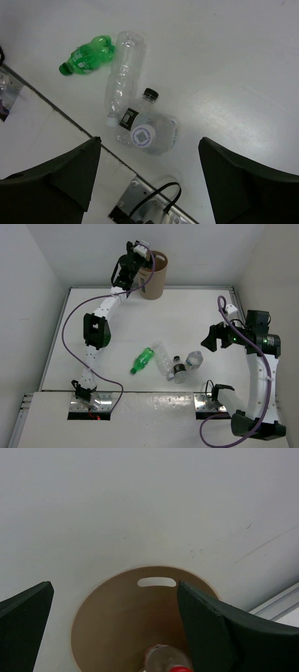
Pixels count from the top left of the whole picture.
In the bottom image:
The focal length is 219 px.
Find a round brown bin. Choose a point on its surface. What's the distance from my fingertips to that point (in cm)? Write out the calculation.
Where the fingertips would meet: at (112, 587), depth ≈ 14.9 cm
Round brown bin: at (110, 621), depth ≈ 34.4 cm
Forward = object depth − fingertip depth = 34.4 − 14.9 = 19.5 cm
Right of the fingertips ≈ -1.3 cm
Down from the fingertips ≈ 7.8 cm
Distance = √(forward² + right² + down²) = √(19.5² + (-1.3)² + 7.8²) = 21.0 cm
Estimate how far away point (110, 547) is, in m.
0.32
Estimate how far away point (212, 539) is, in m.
0.39
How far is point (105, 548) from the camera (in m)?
0.32
